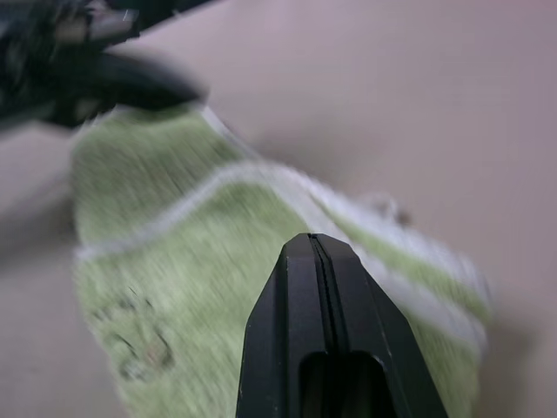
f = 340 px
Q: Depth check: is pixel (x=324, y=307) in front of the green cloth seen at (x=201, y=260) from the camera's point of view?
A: Yes.
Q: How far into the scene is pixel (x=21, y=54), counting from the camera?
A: 15.8 cm or so.
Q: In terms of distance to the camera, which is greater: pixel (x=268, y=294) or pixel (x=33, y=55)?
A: Pixel (x=33, y=55) sits farther back.
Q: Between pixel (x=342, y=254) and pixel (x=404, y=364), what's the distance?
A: It comes to 2.6 cm.
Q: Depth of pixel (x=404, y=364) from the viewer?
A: Roughly 5.8 cm.
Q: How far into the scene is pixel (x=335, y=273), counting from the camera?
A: Somewhere near 7.2 cm.
